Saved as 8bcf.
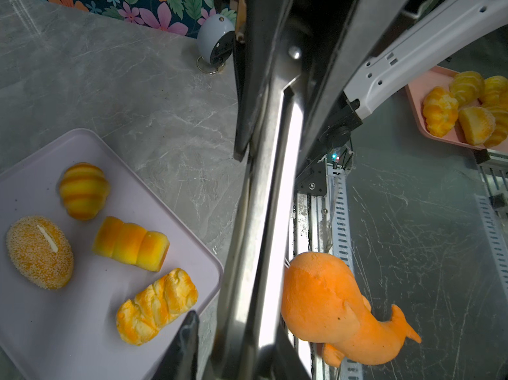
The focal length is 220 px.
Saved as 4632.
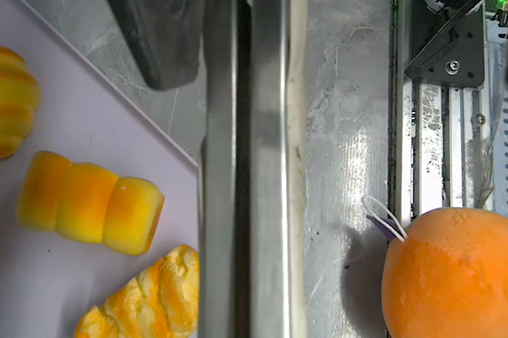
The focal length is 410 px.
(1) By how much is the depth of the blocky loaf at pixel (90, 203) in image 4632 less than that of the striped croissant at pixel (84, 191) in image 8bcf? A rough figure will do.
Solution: 0.05 metres
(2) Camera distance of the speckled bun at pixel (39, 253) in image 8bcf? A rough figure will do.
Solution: 0.29 metres
